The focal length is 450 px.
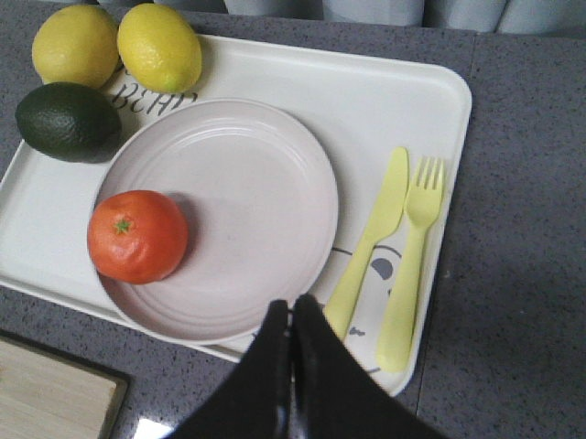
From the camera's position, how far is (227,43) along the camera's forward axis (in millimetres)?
413

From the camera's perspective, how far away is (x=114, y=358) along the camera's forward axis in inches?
13.71

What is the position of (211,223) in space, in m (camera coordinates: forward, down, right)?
(0.369, 0.012, -0.064)

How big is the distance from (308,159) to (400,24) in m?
0.151

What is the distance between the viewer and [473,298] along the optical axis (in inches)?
12.55

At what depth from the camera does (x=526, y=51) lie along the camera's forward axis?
1.222 ft

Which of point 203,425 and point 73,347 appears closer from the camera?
point 203,425

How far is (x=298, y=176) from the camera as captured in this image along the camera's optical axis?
0.370 metres

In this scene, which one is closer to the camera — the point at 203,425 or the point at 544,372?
the point at 203,425

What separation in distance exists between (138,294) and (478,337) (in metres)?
0.250

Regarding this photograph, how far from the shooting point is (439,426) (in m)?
0.297

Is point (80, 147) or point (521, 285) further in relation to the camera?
point (80, 147)

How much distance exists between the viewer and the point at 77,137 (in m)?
0.359

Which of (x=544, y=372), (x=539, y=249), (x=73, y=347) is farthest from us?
(x=73, y=347)

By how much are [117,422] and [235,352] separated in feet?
0.330

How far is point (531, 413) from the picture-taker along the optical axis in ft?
0.955

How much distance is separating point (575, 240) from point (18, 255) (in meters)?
0.439

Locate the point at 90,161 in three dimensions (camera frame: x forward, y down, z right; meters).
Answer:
(0.408, -0.043, -0.180)

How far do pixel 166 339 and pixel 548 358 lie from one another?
0.257 m

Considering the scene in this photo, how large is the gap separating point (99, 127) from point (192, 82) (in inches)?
3.41

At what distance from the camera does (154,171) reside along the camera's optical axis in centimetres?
39.3

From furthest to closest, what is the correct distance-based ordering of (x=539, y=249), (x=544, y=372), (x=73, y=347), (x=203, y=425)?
(x=73, y=347)
(x=539, y=249)
(x=544, y=372)
(x=203, y=425)

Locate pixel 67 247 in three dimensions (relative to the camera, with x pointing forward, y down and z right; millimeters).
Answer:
(384, 33, -188)
